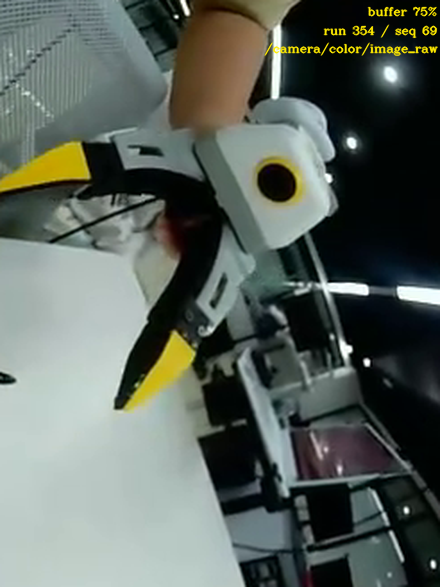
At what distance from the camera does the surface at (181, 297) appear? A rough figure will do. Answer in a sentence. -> The photo places the surface at (181, 297) at a depth of 20 cm.
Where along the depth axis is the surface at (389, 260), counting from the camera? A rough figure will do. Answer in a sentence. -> The camera is separated from the surface at (389, 260) by 379 cm.
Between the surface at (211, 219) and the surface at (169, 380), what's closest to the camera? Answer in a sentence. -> Between the surface at (211, 219) and the surface at (169, 380), the one closer to the camera is the surface at (169, 380).
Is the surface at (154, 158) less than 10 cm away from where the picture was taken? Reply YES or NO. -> NO.
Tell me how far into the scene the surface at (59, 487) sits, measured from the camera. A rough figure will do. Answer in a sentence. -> The distance from the camera to the surface at (59, 487) is 22 cm.
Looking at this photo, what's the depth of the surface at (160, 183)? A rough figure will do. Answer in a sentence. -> The surface at (160, 183) appears at a camera distance of 22 cm.
